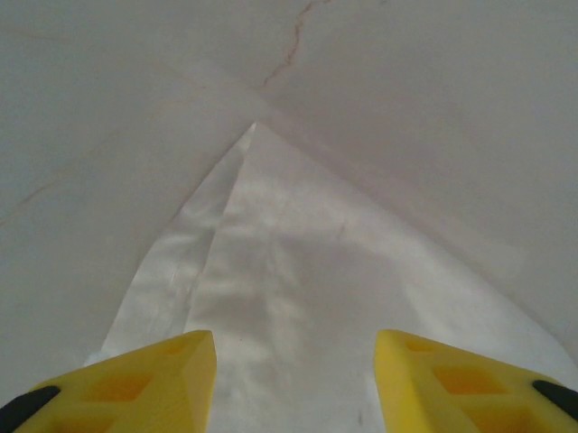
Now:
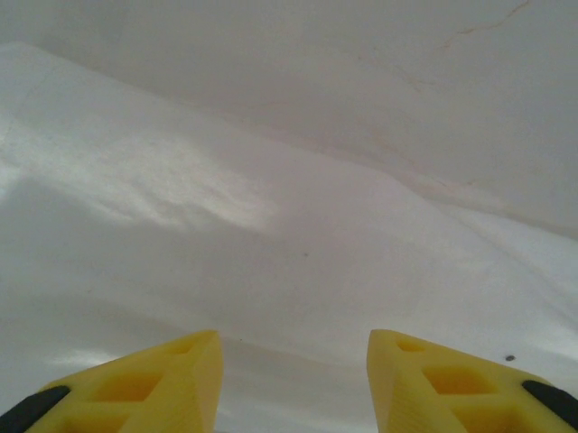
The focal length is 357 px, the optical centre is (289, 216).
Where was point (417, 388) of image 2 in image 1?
on the gripper
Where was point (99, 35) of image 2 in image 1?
[252, 292]
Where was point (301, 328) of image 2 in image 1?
out of view
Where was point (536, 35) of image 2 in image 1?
out of view
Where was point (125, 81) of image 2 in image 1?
[263, 338]
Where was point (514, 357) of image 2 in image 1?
out of view
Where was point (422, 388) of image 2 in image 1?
on the gripper
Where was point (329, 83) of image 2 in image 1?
hidden
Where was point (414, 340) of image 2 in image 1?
on the gripper
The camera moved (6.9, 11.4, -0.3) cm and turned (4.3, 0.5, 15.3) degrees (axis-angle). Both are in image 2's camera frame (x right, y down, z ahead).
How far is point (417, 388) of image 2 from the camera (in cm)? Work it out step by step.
In image 1: it moves with the camera, so can't triangulate
Estimated depth ≈ 6.3 cm
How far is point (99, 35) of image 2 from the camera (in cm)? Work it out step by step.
In image 1: (252, 292)
Lens distortion: small
Without the rotation = (252, 292) rotated by (-4.3, -0.5, -15.3) degrees = (274, 328)
Disparity in y = 328 - 35 = 293 px
Pixels from centre = 328 - 216 = 112 px
Depth = (focal length * move down - pixels from centre * move ahead) / disparity = (357 * 11.4 - 112 * (-0.3)) / 293 = (4069.8 - (-33.6)) / 293 = 4103.4 / 293 = 14.0 cm
